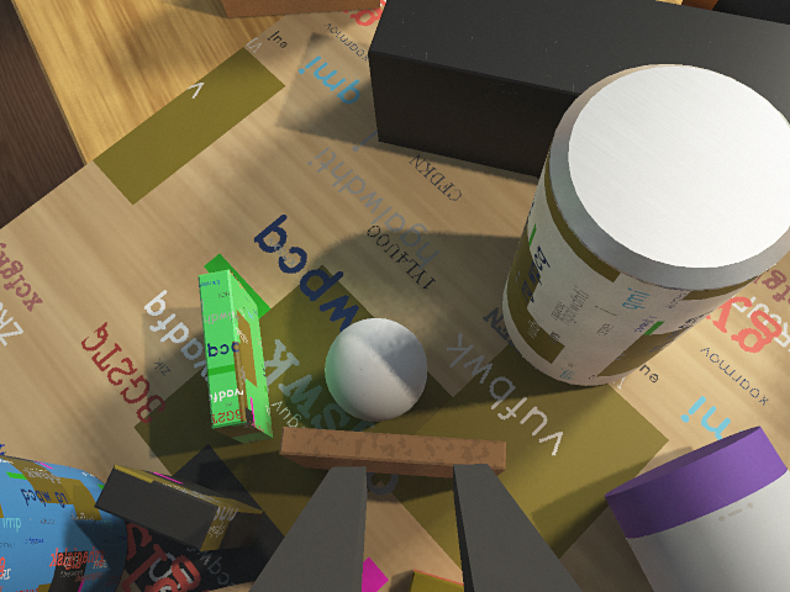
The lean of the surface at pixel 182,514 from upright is 90 deg.
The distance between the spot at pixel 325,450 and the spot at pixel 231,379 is 4 cm.
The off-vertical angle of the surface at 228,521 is 0 deg.
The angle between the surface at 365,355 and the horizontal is 7 deg.
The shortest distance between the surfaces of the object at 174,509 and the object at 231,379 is 2 cm.
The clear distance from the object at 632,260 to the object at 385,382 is 4 cm.
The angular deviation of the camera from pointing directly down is 20 deg.
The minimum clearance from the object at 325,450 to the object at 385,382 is 1 cm.
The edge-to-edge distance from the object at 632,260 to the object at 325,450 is 4 cm.
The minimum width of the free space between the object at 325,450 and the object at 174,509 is 2 cm.
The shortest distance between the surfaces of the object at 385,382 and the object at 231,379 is 3 cm.
